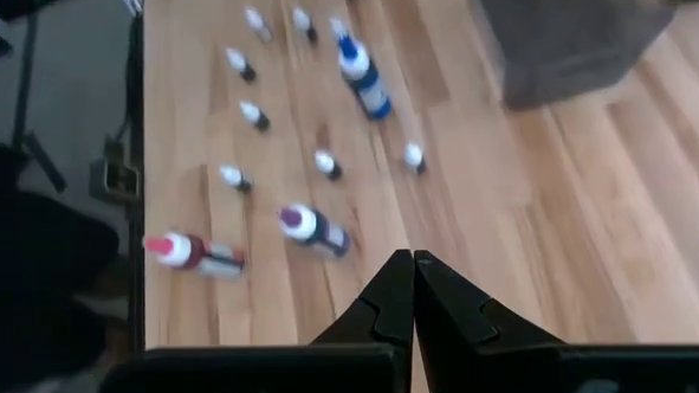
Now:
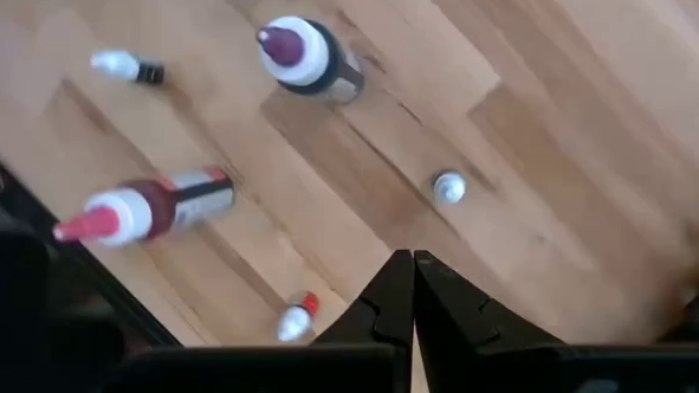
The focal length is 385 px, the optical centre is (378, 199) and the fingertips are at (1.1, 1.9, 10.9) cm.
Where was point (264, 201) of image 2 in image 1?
[252, 287]
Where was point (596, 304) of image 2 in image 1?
out of view
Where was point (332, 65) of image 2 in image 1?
[316, 237]
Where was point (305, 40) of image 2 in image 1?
[303, 219]
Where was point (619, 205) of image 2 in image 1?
out of view
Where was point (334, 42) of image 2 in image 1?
[323, 225]
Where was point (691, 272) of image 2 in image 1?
out of view
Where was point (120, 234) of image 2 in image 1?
[165, 258]
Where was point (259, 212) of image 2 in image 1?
[245, 291]
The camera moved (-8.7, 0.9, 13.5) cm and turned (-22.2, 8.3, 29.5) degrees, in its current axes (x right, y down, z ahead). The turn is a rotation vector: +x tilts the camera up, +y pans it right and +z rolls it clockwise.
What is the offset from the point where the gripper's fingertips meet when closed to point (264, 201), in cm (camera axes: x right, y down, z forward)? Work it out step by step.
Match in image 1: (252, 287)
Lens distortion: small
Without the rotation = (252, 287) rotated by (22.2, -8.3, -29.5) degrees = (220, 208)
Shift in x = 220 - 264 = -44 px
Pixels from centre = 220 - 378 = -158 px
Depth = (focal length * move right - pixels from centre * move ahead) / shift = (385 * (-8.7) - (-158) * 13.5) / (-44) = (-3349.5 - (-2133)) / (-44) = -1216.5 / (-44) = 27.6 cm
Right of the camera = (x - centre x) * depth / focal length = (264 - 378) * 27.6 / 385 = -8.2 cm
Down from the camera = (y - centre y) * depth / focal length = (201 - 199) * 27.6 / 385 = 0.1 cm
From the fingertips = (right, down, depth) - fingertips = (-8.2, 0.1, 27.6) - (1.1, 1.9, 10.9) = (-9.3, -1.8, 16.7) cm
Would closing now pinch that exact spot? no
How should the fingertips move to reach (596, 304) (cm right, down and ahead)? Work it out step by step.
Match in image 1: out of view, so can't triangulate
Depth: about 24.6 cm
Right of the camera: about 14.1 cm
Down from the camera: about 6.8 cm
From the fingertips = (right, down, depth) - fingertips = (14.1, 6.8, 24.6) - (1.1, 1.9, 10.9) = (13.0, 4.9, 13.7) cm
Would closing now pinch that exact spot? no
